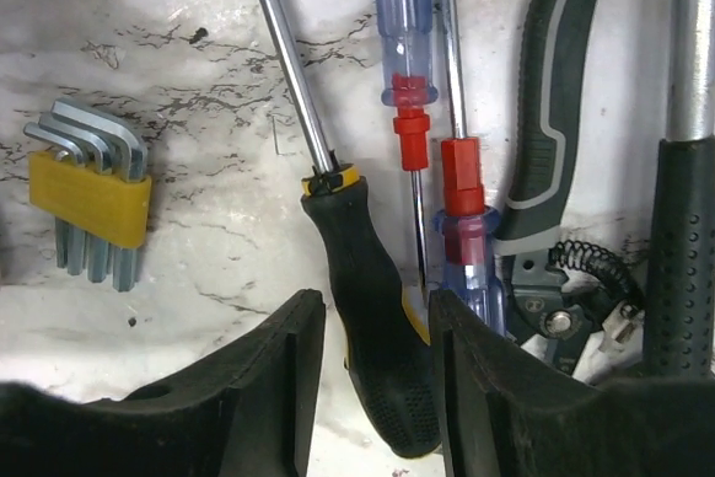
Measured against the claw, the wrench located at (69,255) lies left.
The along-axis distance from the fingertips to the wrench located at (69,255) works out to 0.6 inches.
